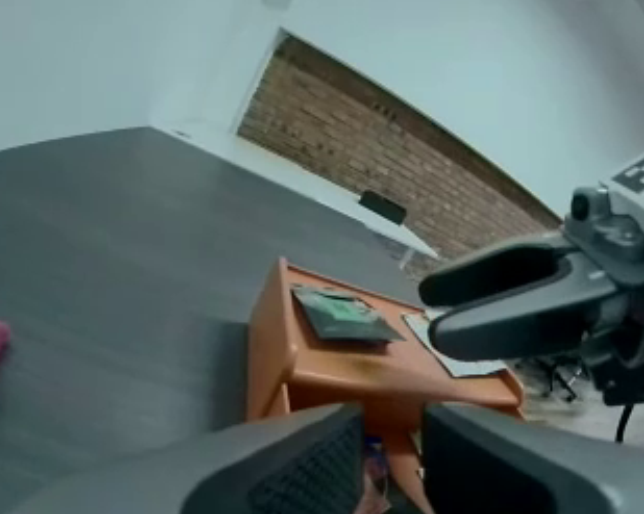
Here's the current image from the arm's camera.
Q1. From where this photo was taken, how far away is the small brown packet at [372, 504]? Answer in mm. Digits only.
A1. 169

Q2. In the actual world, the point at [140, 23] is how far from the small brown packet at [372, 504]? Answer in mm. Digits only.
A2. 865

Q3. The point at [140, 23] and the point at [636, 248]: which one is nearer to the camera?
A3. point at [636, 248]

Q4. I'd like to know which is nearer the camera: the point at [534, 348] or the point at [284, 107].
A4. point at [534, 348]

